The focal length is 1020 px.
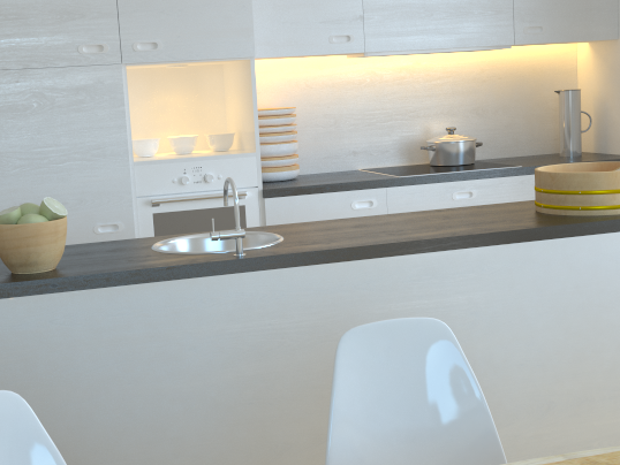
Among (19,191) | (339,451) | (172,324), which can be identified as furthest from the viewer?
(19,191)

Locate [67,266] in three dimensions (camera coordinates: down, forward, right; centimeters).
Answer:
(9, 283, -68)

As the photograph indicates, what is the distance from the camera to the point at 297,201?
472cm

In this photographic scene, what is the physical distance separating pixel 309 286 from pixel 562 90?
3.08 m

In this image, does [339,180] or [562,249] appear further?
[339,180]

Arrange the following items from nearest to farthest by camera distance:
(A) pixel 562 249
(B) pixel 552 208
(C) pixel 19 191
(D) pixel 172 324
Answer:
(D) pixel 172 324 < (A) pixel 562 249 < (B) pixel 552 208 < (C) pixel 19 191

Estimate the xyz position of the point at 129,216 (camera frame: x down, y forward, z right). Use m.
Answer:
(-0.07, 4.49, -0.80)

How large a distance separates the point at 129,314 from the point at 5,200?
1.83 m

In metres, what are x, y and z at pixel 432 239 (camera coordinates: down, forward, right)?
(0.02, 2.97, 0.35)

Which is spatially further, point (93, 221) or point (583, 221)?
point (93, 221)

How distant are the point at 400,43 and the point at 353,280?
7.74 ft

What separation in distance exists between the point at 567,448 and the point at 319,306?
0.95 meters

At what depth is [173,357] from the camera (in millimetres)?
2774

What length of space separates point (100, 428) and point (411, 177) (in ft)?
8.24

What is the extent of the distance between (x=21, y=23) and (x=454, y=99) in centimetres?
238

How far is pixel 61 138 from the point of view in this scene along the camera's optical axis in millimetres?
4360

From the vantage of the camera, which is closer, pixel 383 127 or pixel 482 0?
pixel 482 0

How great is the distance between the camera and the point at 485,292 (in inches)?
120

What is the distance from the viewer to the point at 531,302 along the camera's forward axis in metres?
3.09

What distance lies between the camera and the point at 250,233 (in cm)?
328

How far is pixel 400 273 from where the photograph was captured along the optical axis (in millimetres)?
2949

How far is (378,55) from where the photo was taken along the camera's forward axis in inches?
207

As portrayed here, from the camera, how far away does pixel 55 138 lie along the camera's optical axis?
4355 millimetres
